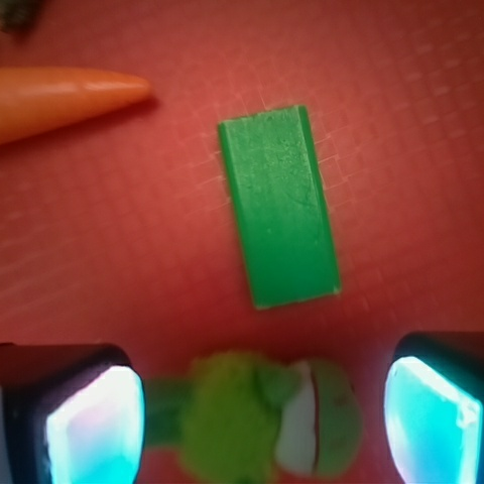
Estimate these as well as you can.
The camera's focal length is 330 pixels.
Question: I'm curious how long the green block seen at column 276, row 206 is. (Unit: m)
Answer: 0.060 m

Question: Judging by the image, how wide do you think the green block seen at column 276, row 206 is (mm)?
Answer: 29 mm

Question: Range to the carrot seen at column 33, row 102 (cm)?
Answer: 10.2 cm

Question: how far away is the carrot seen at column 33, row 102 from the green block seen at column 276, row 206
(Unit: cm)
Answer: 8.5 cm

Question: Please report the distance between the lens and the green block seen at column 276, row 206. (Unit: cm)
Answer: 10.5 cm

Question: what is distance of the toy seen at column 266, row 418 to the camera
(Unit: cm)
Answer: 9.3 cm

